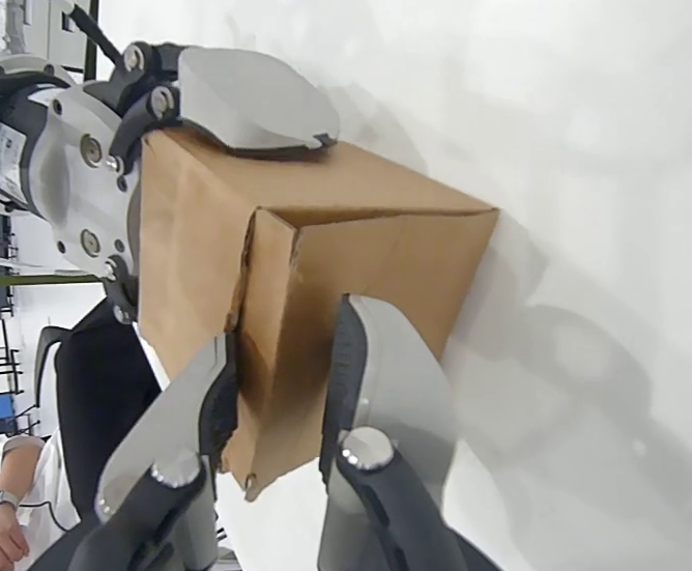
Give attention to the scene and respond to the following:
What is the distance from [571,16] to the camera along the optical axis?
136mm

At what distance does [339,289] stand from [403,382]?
3.5cm

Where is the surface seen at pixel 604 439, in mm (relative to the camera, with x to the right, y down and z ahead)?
(69, 41, 135)

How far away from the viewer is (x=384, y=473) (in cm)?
8.2

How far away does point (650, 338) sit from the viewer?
0.12 m

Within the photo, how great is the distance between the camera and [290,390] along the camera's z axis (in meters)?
0.13

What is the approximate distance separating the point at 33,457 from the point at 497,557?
38.40 inches

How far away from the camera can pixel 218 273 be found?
0.426 ft

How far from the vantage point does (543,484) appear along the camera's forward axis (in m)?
0.15

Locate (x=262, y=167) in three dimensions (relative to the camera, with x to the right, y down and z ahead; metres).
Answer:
(-0.025, -0.035, 0.145)

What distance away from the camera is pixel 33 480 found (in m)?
0.81

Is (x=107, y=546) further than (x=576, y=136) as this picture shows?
No

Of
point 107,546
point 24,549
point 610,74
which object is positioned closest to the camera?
point 107,546

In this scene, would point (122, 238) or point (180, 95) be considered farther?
point (122, 238)

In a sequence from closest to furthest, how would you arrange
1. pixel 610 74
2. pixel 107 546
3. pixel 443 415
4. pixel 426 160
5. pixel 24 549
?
pixel 107 546 < pixel 443 415 < pixel 610 74 < pixel 426 160 < pixel 24 549

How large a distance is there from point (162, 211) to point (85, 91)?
0.07 m

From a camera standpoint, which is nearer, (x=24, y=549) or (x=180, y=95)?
(x=180, y=95)

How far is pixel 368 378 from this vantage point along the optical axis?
9.7 cm

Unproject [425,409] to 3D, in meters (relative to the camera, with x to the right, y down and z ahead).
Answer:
(0.015, 0.024, 0.097)

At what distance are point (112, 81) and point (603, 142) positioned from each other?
0.531ft

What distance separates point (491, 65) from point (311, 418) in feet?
0.38

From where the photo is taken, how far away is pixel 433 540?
7.2 cm
